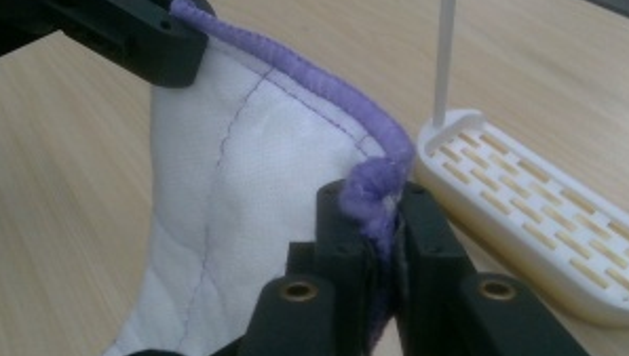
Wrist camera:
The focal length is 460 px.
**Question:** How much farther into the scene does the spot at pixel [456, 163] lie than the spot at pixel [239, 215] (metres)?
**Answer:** roughly 0.170 m

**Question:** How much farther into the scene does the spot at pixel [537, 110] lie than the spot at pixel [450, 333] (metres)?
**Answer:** roughly 0.261 m

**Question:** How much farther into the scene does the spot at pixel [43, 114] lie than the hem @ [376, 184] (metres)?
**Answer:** roughly 0.304 m

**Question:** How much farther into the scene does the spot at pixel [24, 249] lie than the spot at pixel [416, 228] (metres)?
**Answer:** roughly 0.232 m

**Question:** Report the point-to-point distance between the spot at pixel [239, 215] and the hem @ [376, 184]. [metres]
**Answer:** roughly 0.049 m

